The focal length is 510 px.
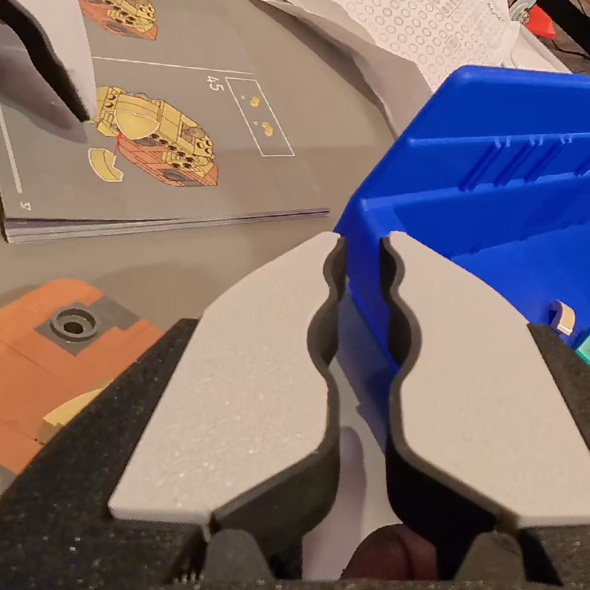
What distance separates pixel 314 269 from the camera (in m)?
0.110

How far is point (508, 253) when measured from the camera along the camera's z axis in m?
0.267

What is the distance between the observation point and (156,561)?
0.062 m

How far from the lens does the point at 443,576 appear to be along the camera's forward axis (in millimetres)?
156

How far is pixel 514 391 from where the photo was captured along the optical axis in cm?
7.8

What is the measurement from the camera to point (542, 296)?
0.846ft

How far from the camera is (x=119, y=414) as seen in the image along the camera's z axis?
3.19 inches

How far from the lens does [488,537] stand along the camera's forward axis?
2.32 inches

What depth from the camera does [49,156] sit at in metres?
0.201
